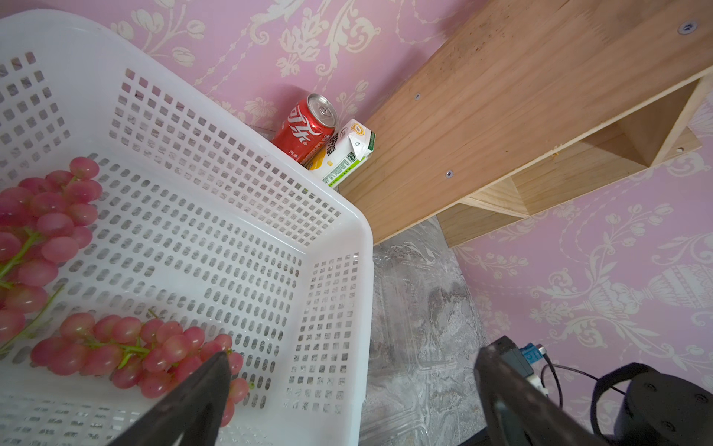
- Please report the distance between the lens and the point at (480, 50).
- Somewhere near 31.7 cm.
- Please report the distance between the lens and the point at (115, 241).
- Somewhere near 24.2 cm.
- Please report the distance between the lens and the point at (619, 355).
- Somewhere near 56.7 cm.
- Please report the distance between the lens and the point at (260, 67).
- Somewhere near 34.7 cm.
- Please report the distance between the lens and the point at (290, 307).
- Somewhere near 33.2 cm.
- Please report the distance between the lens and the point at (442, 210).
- Somewhere near 34.7 cm.
